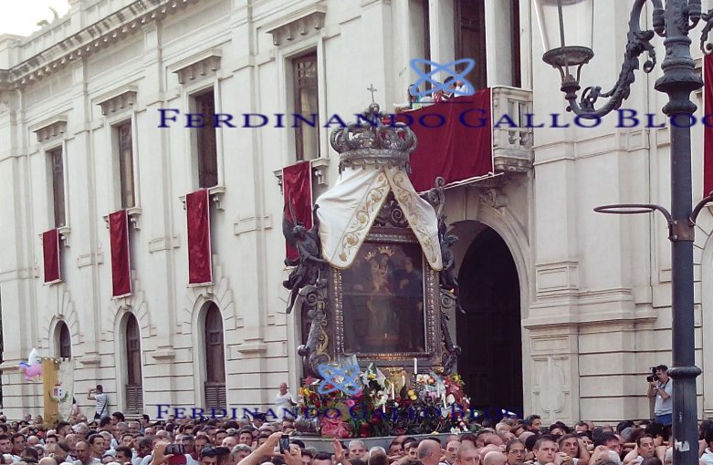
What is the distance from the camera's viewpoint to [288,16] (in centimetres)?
2766

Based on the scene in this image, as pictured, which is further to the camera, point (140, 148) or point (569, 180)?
point (140, 148)

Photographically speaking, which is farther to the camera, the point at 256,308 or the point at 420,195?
the point at 256,308

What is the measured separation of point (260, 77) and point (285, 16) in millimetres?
1750

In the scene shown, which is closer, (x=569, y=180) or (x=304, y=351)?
(x=304, y=351)

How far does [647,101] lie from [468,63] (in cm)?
467

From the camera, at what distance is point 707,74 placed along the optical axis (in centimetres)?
1911

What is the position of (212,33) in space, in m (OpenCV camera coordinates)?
(-3.36, -4.65, 30.58)

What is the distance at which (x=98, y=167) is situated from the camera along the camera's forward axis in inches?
1385

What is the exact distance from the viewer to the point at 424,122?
23037mm

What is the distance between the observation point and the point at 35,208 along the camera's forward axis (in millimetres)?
38876

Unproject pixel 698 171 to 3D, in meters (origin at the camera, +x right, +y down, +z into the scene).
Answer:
(5.07, -0.90, 19.43)

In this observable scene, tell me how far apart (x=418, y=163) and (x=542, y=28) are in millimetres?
13866

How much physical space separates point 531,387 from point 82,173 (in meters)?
18.0

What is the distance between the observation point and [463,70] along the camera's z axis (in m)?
24.0

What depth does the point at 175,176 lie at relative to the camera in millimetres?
31856

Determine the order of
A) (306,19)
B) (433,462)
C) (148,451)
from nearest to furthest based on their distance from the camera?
(433,462)
(148,451)
(306,19)

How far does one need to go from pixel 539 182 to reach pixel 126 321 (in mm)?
15879

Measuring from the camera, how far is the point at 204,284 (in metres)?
30.5

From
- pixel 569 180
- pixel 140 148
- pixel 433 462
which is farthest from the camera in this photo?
pixel 140 148

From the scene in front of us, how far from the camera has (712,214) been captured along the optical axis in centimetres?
1937

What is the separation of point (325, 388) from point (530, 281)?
6.66 metres

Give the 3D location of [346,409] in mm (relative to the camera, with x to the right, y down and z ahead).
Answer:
(-125, 2205, 16391)
